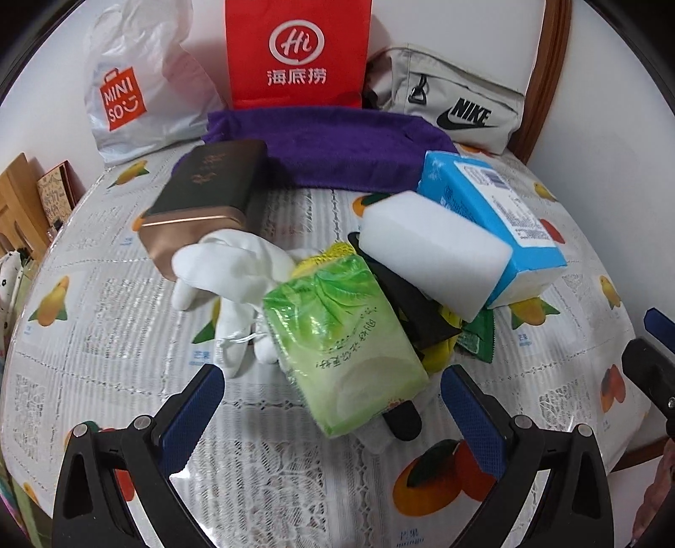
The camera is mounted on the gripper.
Where along the depth axis is the surface at (x=447, y=112), counting from the camera? Use cm. Answer: Approx. 35.0 cm.
Compute the depth of the surface at (x=271, y=432) in camera coordinates. Use cm. Answer: Approx. 13.1 cm.
So how far away from us is the surface at (x=127, y=206) in this picture? Use cm. Answer: Approx. 23.7 cm.
